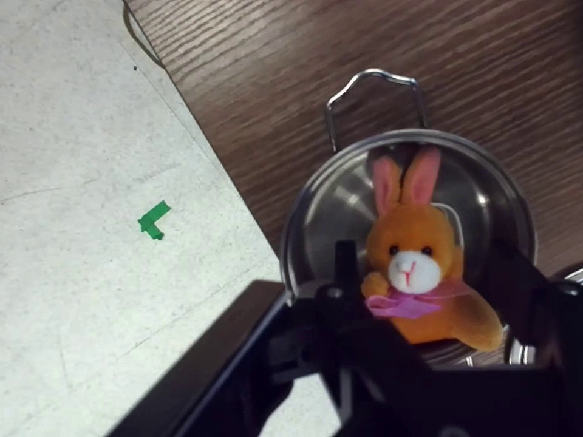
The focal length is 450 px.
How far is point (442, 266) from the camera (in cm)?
15.3
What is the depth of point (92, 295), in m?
0.922
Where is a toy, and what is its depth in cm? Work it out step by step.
Position in the image: (417, 293)
Endpoints: (378, 159), (442, 339)
Size in the image = √((442 − 378)² + (339 − 159)²) = 191 px
True size ≈ 6.9 cm
Distance = focal length × true size / size in the image = 450 × 6.9 / 191 = 16.3 cm
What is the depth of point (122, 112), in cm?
83.0
